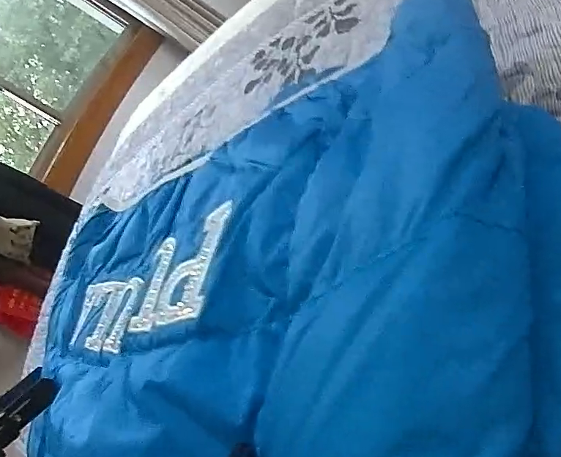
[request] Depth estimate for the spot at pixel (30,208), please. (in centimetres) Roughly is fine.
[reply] About 131 cm
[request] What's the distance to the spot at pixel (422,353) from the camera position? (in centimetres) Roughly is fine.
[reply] About 7 cm
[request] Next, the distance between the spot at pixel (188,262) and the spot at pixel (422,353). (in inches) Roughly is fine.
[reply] About 6 in
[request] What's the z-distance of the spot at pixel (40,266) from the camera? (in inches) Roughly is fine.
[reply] About 54 in
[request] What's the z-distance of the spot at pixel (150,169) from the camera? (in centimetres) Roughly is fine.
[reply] About 58 cm
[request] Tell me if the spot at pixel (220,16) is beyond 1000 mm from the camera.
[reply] Yep
